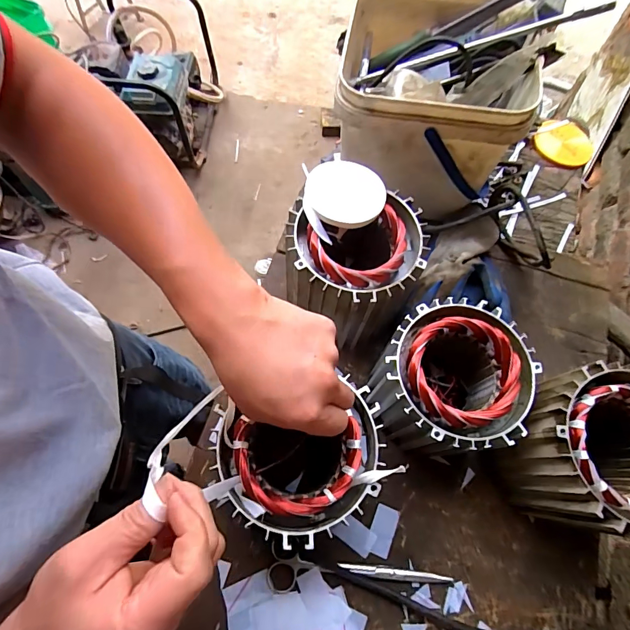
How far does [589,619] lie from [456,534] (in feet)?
0.47

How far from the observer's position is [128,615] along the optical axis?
204 mm

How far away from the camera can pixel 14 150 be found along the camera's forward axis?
0.26 m

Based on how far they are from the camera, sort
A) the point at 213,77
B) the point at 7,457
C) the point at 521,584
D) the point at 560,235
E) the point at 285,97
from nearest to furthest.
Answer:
the point at 7,457, the point at 521,584, the point at 560,235, the point at 213,77, the point at 285,97

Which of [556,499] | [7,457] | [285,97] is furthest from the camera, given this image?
[285,97]

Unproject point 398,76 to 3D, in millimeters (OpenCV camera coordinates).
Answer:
(88, -251, 418)

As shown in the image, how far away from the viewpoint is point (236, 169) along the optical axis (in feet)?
5.57

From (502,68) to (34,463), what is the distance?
0.54 m

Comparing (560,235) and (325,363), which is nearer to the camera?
(325,363)

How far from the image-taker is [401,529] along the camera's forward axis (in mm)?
439

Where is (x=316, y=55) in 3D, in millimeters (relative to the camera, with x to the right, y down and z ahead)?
(10, -1497, 2290)

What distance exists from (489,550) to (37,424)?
1.475ft

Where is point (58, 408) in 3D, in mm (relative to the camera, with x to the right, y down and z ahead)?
(-192, 70, 297)

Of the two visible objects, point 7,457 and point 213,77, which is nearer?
point 7,457

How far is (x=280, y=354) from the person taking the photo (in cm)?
26.0

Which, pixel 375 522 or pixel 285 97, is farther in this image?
pixel 285 97

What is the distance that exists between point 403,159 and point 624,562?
2.066 ft

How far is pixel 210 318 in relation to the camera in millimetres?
252

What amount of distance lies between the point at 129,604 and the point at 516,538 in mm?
401

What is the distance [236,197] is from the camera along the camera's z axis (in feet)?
5.34

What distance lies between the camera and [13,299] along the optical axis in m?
0.27

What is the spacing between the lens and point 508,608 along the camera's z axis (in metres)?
0.41
